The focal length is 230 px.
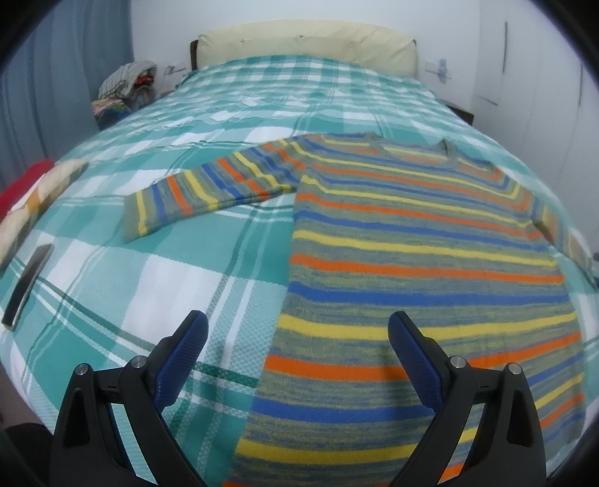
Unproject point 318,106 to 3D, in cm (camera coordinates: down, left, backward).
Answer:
(-40.3, -6.0, -56.3)

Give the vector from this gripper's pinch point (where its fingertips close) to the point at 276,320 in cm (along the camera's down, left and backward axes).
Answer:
(1.2, 1.3, -1.4)

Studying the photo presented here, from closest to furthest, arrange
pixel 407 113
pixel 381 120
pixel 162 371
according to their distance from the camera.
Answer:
pixel 162 371, pixel 381 120, pixel 407 113

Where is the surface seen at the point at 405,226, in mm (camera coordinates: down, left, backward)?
(-21, -104, -204)

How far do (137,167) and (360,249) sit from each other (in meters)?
0.39

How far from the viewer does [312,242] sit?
186mm

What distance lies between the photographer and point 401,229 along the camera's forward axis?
0.20 m

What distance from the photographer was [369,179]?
26.6cm

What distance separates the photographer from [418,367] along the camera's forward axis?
0.245 ft

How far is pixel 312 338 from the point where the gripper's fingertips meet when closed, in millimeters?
21

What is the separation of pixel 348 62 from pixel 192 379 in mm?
1665

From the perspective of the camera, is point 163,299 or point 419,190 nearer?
point 163,299

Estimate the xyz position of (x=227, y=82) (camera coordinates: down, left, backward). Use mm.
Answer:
(-993, 420, -1068)

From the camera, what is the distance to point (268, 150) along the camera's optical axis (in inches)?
12.53

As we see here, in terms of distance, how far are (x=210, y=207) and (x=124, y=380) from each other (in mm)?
198

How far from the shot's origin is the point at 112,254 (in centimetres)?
18.1

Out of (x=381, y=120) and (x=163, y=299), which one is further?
(x=381, y=120)

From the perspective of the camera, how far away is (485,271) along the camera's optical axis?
161 mm

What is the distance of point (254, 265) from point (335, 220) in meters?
0.09

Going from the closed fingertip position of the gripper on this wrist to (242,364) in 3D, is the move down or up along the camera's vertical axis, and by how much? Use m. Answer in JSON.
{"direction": "down", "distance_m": 0.034}

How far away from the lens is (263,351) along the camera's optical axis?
0.425ft

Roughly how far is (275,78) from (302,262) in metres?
1.33

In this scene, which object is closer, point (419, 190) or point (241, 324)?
point (241, 324)

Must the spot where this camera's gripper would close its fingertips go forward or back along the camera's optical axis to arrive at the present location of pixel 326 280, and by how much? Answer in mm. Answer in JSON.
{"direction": "forward", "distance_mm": 32}

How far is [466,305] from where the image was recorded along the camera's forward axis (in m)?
0.14

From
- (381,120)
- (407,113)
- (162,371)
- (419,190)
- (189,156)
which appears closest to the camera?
(162,371)

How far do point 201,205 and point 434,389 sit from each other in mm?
244
